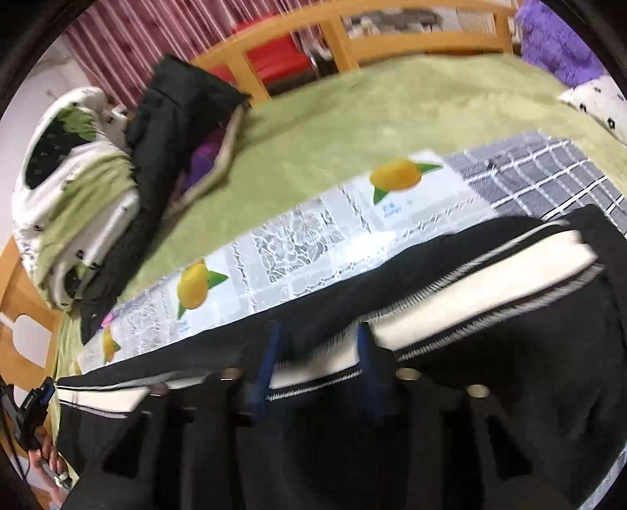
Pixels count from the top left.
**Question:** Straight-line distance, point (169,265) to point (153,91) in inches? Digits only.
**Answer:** 15.4

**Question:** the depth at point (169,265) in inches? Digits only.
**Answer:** 12.6

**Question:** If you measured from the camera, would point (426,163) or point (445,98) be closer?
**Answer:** point (426,163)

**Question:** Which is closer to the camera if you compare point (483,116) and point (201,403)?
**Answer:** point (201,403)

